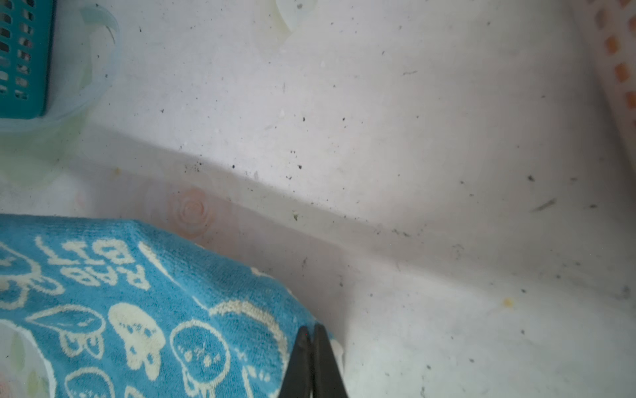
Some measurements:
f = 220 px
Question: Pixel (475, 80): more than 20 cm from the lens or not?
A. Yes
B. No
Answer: B

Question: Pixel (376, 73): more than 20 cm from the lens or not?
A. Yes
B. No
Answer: B

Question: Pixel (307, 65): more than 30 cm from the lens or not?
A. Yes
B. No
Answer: B

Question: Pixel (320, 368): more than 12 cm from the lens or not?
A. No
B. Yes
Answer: A

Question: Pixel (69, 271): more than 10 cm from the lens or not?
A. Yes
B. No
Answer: A

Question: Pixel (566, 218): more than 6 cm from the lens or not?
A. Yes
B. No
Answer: A

